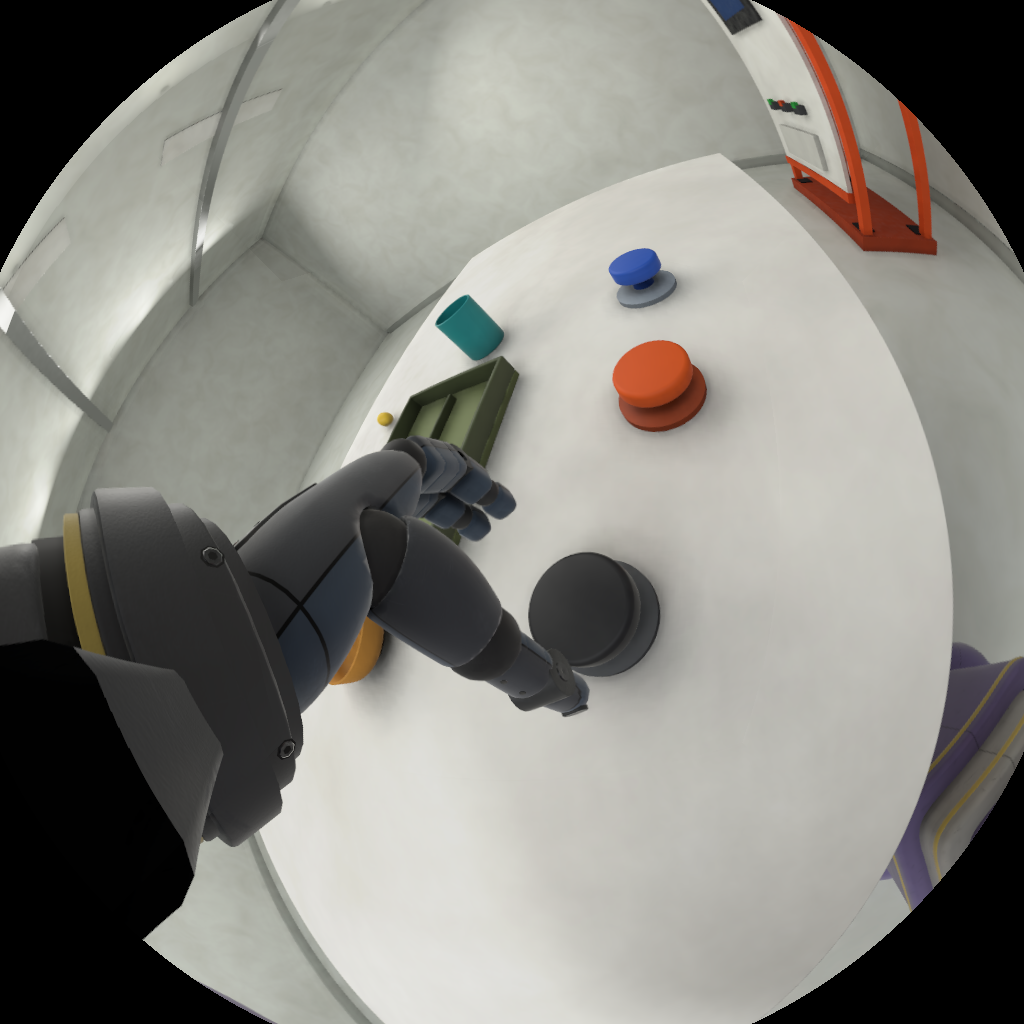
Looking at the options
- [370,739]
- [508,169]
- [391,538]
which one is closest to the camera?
[391,538]

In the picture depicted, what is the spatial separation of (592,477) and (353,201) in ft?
18.046

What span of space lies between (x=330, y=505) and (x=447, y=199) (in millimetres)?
4857

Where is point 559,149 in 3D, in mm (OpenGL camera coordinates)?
(493, 3761, -2064)

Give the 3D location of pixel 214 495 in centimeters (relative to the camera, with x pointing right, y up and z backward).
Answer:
(-422.7, 23.4, -354.2)

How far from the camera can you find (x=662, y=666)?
0.554 ft

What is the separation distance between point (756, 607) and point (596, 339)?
1.006 ft

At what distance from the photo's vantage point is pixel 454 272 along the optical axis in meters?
4.062

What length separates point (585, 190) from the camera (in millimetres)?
2489

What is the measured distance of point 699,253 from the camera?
11.41 inches

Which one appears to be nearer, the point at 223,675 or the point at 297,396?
the point at 223,675

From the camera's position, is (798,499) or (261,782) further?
(798,499)

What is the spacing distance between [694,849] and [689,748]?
66 millimetres

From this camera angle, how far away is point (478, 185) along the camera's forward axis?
2673 millimetres

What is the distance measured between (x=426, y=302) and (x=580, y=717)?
18.948 ft

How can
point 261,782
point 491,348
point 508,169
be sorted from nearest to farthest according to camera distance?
1. point 261,782
2. point 491,348
3. point 508,169

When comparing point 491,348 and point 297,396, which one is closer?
point 491,348

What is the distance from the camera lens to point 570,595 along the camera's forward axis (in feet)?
0.603

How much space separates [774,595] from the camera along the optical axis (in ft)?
0.474

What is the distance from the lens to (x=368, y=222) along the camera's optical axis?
10.809ft

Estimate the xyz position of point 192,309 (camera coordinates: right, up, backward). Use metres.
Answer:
(-4.838, 3.066, -2.846)

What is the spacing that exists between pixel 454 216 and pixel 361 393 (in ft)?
9.251

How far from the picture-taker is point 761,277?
221mm
